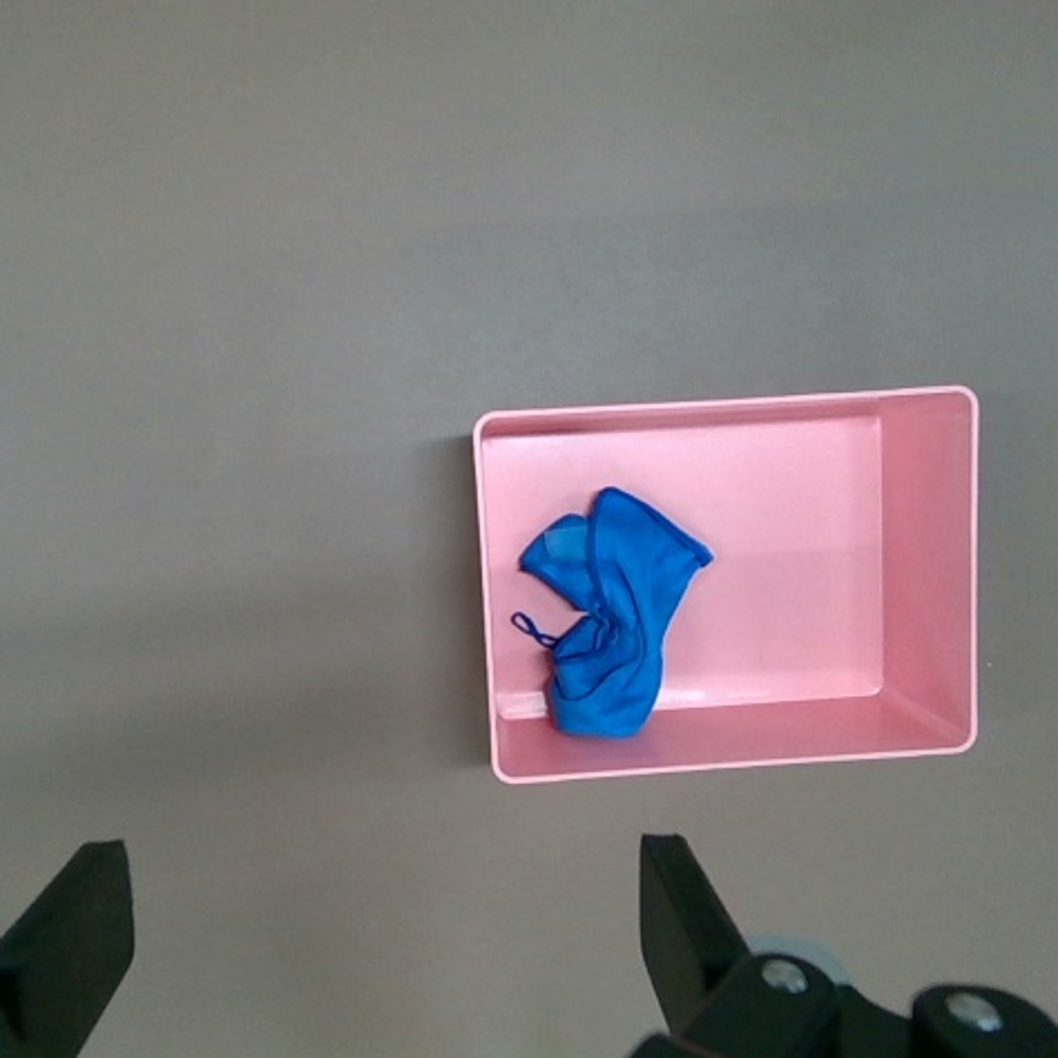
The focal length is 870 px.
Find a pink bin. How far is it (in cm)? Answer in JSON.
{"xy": [822, 646], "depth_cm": 65.6}
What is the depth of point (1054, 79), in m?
0.61
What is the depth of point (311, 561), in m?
0.65
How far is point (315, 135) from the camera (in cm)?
61.3
